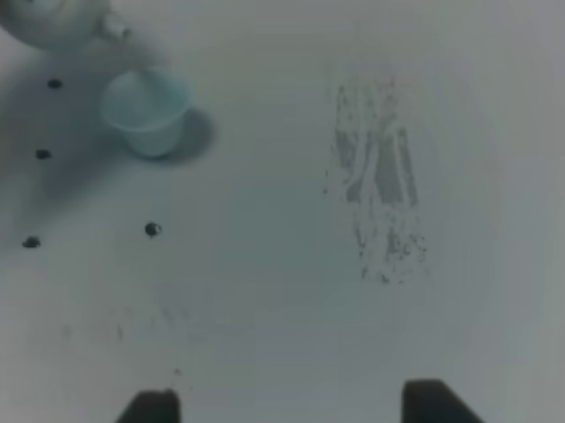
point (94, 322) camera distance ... 42.4 cm
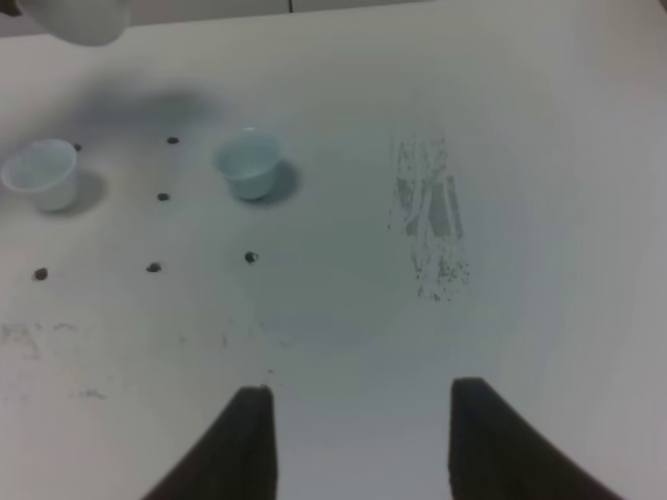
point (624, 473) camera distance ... 34.3 cm
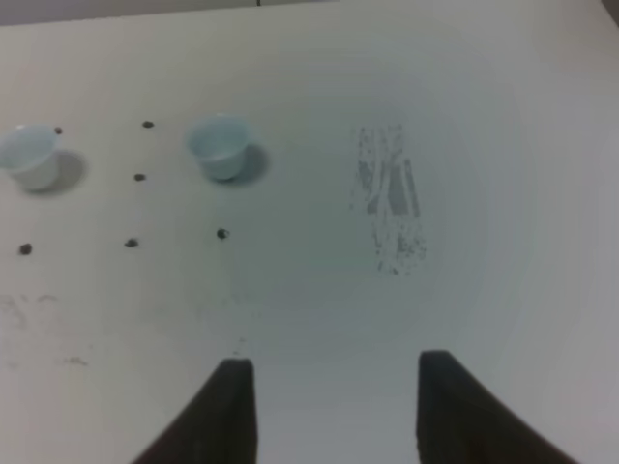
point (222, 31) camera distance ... 66.6 cm
